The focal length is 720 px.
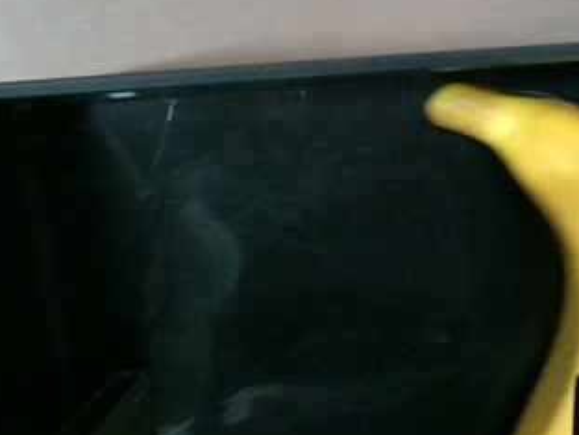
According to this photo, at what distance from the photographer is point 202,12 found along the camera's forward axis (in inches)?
10.50

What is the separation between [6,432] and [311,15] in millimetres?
182

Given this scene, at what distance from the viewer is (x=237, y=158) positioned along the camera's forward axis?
0.280m

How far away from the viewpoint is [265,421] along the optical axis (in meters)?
0.310

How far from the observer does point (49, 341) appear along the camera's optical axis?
30.5 cm

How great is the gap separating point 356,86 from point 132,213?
10.0 cm

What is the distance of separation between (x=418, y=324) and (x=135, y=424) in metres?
0.159

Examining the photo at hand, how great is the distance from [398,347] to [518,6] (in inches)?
5.63

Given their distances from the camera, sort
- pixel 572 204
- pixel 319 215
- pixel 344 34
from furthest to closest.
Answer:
pixel 319 215 > pixel 344 34 > pixel 572 204

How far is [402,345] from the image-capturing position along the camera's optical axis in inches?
11.59

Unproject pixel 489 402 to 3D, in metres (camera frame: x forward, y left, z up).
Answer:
(0.297, -0.083, -0.077)

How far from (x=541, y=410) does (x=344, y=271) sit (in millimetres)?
93

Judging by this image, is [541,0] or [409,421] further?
[409,421]

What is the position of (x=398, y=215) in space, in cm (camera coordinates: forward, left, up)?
(27.9, -4.3, 0.1)

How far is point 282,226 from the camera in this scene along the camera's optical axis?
28.5 cm

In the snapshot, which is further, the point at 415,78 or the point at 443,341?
the point at 443,341

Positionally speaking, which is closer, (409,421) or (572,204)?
(572,204)

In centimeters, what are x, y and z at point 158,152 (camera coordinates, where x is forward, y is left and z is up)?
(28.3, 4.9, 2.5)

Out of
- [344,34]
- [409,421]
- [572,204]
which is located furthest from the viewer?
[409,421]

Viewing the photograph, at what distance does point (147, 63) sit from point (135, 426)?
6.17 inches

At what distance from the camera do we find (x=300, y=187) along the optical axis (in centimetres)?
28.0

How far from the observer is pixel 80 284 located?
0.990ft

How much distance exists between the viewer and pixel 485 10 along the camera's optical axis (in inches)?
9.99
